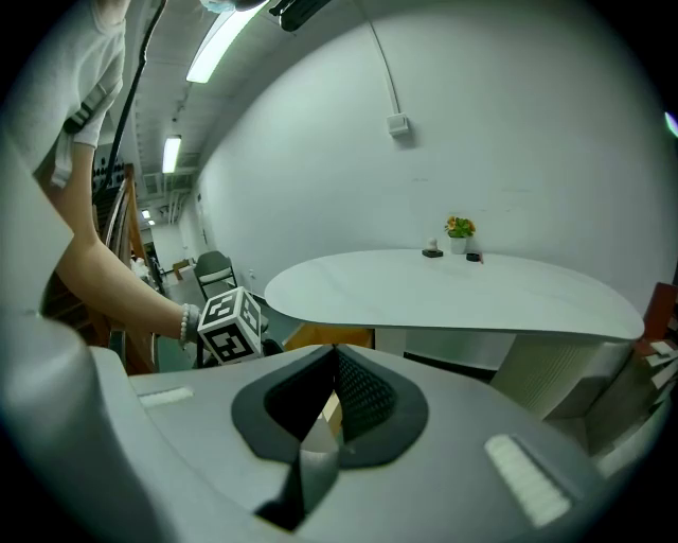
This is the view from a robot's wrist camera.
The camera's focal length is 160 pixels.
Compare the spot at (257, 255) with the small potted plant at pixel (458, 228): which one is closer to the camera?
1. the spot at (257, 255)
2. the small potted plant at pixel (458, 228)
2
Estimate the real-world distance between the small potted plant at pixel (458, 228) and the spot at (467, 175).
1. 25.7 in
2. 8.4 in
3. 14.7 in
2
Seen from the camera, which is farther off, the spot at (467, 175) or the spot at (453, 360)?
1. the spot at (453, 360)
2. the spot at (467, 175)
1
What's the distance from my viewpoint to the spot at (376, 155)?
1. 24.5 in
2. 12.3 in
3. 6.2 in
1
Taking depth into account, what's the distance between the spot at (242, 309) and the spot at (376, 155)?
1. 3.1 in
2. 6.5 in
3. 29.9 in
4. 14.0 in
3
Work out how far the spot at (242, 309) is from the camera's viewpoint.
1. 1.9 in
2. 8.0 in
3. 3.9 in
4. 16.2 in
2
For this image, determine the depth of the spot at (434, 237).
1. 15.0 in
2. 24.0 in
2
